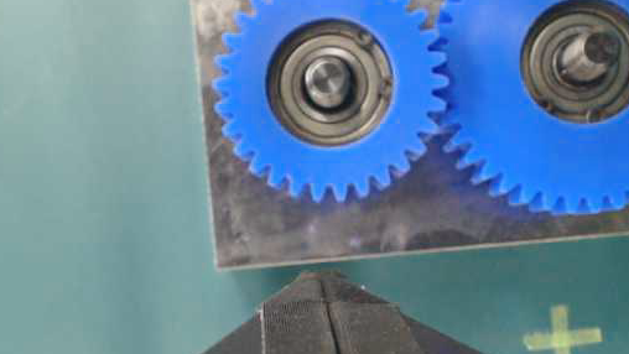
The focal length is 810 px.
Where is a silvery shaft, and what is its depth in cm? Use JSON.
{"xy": [327, 79], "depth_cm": 20.7}
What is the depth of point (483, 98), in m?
0.22
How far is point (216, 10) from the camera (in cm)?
26.4
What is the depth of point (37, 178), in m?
0.30
